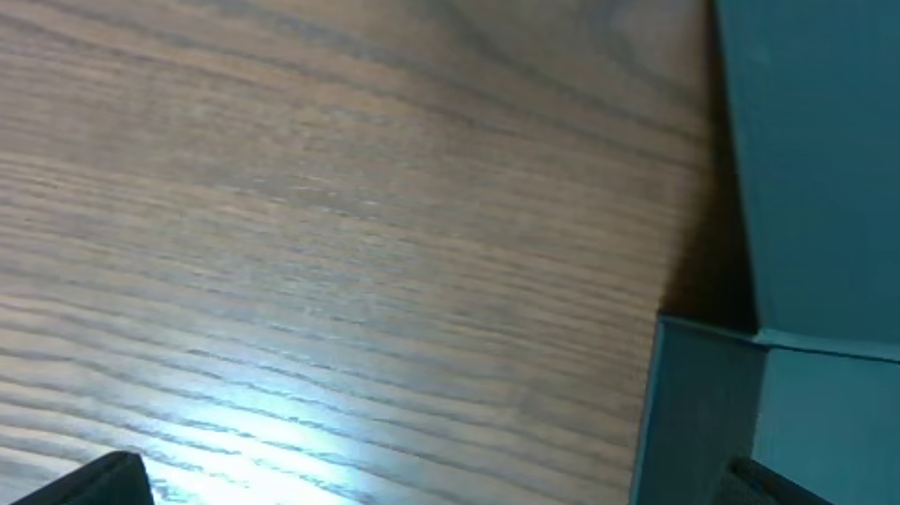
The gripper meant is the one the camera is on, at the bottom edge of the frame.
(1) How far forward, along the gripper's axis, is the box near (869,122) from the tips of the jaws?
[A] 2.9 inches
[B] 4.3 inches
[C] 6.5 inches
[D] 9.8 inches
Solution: C
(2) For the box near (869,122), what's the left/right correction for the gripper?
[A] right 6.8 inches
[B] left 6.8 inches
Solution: A
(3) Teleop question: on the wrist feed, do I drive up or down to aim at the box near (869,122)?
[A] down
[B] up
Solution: B
